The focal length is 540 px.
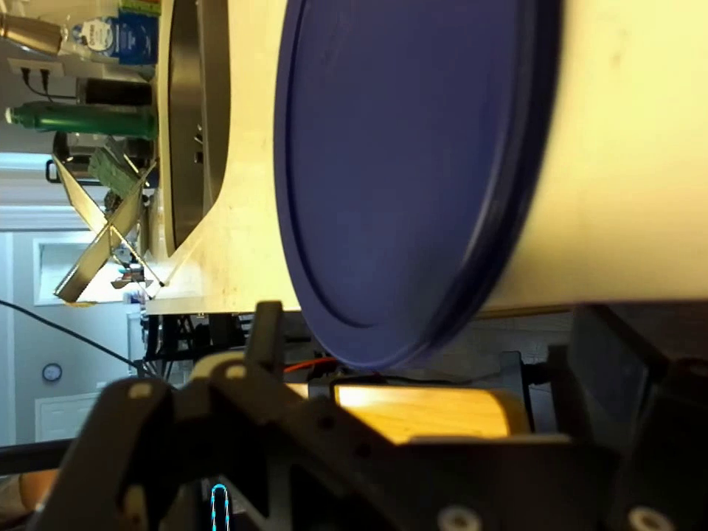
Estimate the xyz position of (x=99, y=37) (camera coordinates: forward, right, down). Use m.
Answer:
(0.999, -0.479, -0.429)

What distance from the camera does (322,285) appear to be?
231 millimetres

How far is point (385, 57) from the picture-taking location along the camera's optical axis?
0.174 metres

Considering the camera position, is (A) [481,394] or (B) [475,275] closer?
(B) [475,275]

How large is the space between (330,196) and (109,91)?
47.27 inches

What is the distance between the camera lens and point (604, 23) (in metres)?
0.105

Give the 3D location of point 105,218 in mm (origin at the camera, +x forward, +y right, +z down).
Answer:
(1110, -522, -98)

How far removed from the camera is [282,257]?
1.002 ft

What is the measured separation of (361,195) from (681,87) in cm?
11.5

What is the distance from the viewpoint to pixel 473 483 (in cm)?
8.5

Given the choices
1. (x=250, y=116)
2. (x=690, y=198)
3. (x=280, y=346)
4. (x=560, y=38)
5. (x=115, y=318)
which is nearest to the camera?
(x=690, y=198)

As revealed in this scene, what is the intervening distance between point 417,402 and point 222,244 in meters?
0.217

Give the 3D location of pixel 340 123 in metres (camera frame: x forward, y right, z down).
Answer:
(0.211, -0.006, -0.055)

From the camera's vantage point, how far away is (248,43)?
0.358 meters

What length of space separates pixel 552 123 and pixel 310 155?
5.60 inches

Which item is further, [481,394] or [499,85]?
[481,394]

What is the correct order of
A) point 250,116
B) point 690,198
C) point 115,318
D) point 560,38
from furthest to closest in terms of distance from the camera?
point 115,318 > point 250,116 > point 560,38 > point 690,198

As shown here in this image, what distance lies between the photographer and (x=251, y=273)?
377mm

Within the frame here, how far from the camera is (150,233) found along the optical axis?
1492 millimetres

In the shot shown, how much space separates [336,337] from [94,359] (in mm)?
5818

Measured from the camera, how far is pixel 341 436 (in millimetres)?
88

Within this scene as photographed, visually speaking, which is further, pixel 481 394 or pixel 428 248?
pixel 481 394

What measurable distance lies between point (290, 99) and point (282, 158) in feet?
0.095
